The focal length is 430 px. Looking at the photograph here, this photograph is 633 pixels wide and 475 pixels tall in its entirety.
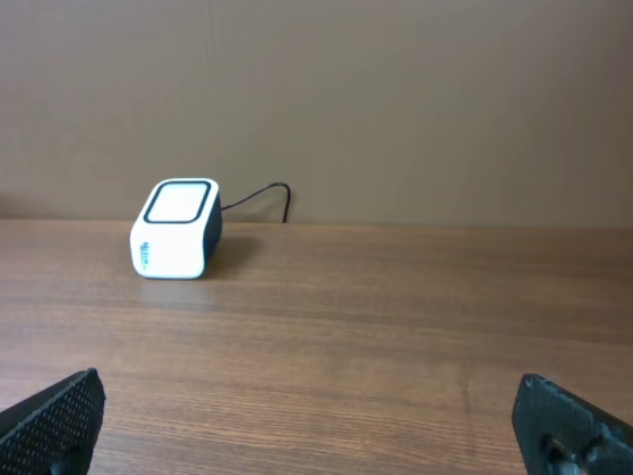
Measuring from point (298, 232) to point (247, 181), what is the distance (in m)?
0.110

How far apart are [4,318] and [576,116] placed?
0.703 m

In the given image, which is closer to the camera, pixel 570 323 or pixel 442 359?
pixel 442 359

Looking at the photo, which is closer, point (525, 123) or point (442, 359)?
point (442, 359)

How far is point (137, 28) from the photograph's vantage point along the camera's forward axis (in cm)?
55.4

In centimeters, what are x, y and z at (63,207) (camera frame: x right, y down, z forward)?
(-41.8, -4.9, 69.5)

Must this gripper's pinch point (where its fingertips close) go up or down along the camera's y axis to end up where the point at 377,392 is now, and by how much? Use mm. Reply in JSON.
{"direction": "down", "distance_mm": 88}

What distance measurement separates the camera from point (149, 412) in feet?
1.076

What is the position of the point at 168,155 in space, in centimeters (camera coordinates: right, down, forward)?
(-22.0, -12.2, 62.8)

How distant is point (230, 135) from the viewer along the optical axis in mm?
602

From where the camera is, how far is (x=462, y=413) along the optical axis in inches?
12.56

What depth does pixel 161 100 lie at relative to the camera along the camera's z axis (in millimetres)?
594

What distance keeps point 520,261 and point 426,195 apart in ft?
0.503

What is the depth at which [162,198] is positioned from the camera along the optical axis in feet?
1.753

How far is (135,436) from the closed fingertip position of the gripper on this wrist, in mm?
273

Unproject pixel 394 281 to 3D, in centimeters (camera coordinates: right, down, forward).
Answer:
(8.9, 5.0, 48.7)

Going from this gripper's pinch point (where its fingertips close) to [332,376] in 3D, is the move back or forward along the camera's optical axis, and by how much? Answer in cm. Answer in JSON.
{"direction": "forward", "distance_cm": 26.3}

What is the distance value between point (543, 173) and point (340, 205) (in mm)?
275

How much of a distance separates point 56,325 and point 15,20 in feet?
1.424

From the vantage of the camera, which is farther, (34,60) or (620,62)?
(34,60)

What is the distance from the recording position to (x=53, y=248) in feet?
1.948

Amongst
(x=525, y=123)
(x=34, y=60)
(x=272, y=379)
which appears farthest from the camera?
(x=34, y=60)

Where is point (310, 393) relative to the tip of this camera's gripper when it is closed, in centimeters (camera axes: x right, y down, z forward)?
(-0.3, 9.0, 24.7)

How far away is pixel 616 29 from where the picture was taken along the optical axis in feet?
1.598

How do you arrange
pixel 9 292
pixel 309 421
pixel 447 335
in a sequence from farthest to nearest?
pixel 9 292
pixel 447 335
pixel 309 421

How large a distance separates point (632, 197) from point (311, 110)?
0.440 metres

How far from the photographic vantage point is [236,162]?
24.43 inches
